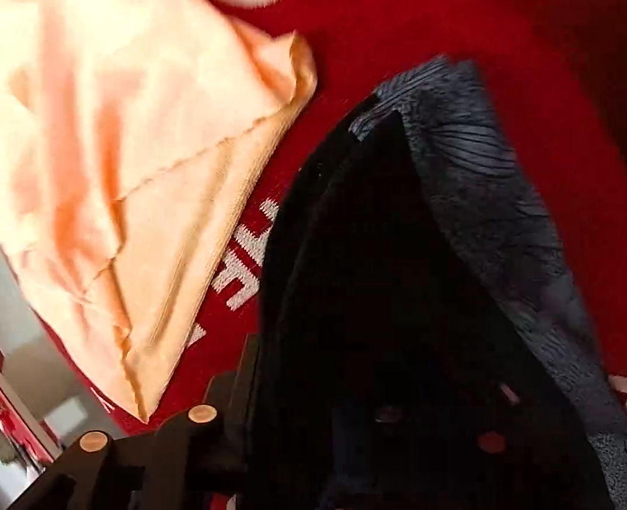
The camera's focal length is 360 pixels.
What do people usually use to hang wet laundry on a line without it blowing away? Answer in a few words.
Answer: Clothes pegs
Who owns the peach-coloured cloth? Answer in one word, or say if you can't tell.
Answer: Unknown
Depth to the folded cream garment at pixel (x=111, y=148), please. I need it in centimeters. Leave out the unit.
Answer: 18.8
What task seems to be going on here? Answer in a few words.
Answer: Handling or sorting clothes
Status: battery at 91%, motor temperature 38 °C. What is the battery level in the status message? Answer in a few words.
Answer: 91%
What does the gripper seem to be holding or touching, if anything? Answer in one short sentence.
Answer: It seems to be touching the black fabric with the grey patterned band.
